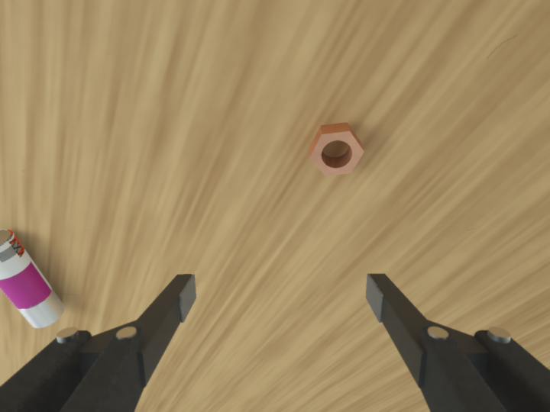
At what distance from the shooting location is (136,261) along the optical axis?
0.193 meters

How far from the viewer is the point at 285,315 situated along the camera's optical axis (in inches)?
8.34

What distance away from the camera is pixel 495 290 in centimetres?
18.1

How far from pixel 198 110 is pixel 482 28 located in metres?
0.110

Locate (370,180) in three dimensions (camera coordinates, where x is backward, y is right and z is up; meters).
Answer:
(-0.146, 0.045, 0.012)

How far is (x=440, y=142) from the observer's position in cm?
13.2

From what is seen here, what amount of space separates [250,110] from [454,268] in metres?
0.141

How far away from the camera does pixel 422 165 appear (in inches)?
5.47

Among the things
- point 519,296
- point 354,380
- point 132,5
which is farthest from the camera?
point 354,380

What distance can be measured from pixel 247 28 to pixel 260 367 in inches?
9.61

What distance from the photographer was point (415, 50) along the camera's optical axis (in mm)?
113

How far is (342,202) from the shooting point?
15.4 cm

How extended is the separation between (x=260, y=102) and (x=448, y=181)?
93mm

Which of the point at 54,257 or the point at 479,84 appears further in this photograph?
the point at 54,257

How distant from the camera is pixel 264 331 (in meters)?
0.225

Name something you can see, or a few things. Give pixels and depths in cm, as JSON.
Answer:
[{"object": "nut", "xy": [339, 162], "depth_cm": 13.6}, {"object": "battery", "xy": [27, 284], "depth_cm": 19.0}]

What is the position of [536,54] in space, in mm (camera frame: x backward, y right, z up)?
(-110, 93, 54)

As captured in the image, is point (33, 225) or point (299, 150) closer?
point (299, 150)
